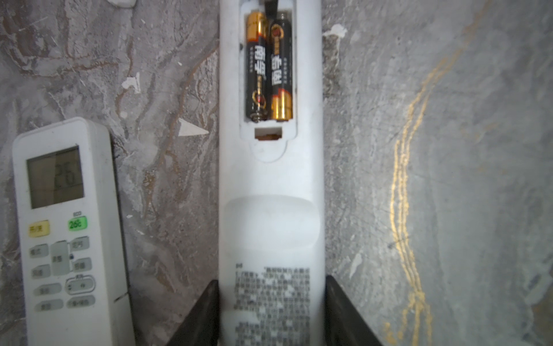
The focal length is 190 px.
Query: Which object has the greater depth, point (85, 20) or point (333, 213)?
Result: point (85, 20)
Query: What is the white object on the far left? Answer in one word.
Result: Remote
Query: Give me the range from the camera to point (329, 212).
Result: 9.8 cm
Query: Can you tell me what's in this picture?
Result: Two white remote controls lie on a grey marbled surface, one showing its buttons and screen and the other with its battery compartment open, while dark gripper fingers reach in at the bottom.
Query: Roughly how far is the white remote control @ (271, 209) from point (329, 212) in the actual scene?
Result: 3.4 cm
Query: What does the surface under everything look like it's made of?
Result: Marble or a marble-look material
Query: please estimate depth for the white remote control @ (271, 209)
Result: 8.2 cm
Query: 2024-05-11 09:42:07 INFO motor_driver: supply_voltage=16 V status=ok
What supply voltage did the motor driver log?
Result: The motor driver logged a supply voltage of 16 V.
